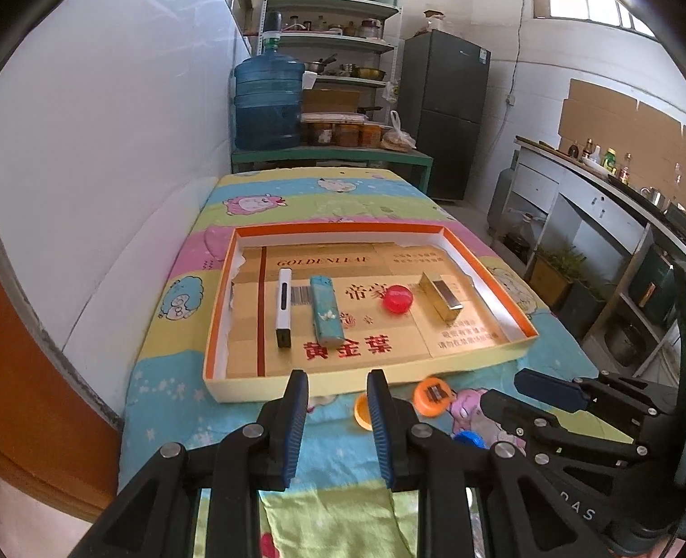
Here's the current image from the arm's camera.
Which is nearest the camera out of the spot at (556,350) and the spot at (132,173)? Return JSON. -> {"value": "spot at (132,173)"}
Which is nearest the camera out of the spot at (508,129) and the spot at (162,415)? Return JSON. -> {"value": "spot at (162,415)"}
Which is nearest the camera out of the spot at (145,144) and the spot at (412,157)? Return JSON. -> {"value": "spot at (145,144)"}
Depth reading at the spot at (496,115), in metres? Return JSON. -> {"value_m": 1.770}
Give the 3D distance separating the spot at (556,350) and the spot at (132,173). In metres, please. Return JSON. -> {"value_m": 0.521}
